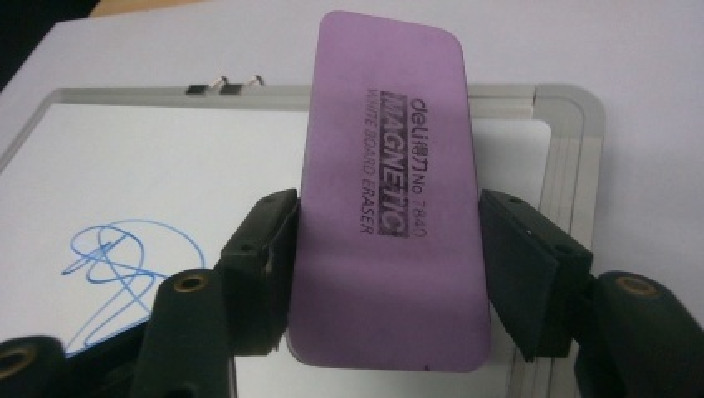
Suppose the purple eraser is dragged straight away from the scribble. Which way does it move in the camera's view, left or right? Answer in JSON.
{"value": "right"}

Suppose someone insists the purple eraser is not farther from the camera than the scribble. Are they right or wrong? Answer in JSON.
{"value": "right"}

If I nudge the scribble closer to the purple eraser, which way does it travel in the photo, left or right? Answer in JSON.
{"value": "right"}

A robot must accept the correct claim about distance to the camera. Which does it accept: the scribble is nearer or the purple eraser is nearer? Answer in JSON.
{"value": "the purple eraser is nearer"}

